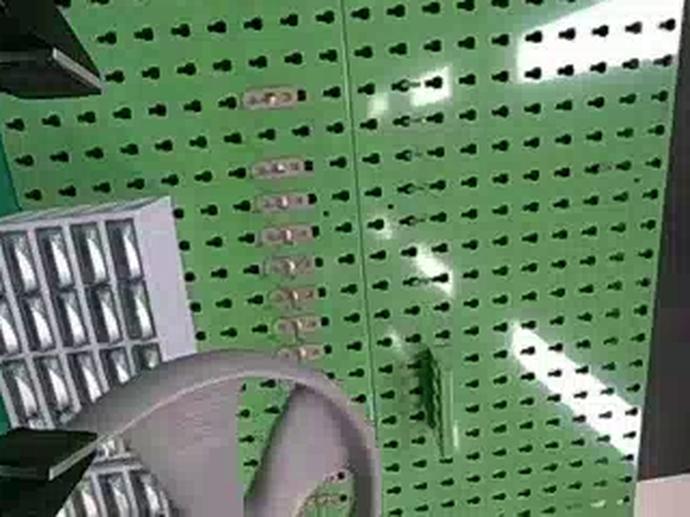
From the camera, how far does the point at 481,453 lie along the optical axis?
2.789ft

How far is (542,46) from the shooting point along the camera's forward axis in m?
0.683

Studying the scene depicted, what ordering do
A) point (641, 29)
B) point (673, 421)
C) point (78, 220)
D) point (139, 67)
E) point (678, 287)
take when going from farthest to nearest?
point (673, 421) → point (678, 287) → point (641, 29) → point (139, 67) → point (78, 220)

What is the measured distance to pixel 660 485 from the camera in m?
1.038

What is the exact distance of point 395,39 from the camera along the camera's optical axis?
65.6 cm

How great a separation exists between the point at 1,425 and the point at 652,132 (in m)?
1.022

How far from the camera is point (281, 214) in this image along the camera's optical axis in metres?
0.698

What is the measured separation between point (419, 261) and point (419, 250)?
1.8cm

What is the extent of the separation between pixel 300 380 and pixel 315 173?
427mm

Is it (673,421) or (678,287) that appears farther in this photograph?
(673,421)

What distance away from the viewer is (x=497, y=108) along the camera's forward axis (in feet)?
2.372

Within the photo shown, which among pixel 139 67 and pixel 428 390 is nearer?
pixel 139 67

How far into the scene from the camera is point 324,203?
701 mm

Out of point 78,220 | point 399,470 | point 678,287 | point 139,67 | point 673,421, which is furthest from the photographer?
point 673,421

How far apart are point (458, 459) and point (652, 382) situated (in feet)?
1.407

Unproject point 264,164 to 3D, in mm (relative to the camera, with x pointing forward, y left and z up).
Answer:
(674, 119, 137)

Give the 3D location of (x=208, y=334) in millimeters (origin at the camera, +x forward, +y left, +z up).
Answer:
(730, 219, -122)

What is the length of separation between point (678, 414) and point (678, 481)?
0.605 feet

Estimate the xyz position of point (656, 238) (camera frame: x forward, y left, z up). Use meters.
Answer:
(0.784, -0.507, 0.034)

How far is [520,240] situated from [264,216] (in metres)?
0.405

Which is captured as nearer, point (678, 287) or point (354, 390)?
point (354, 390)

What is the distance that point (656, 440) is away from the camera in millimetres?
986

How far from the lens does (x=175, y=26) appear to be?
61.6 centimetres
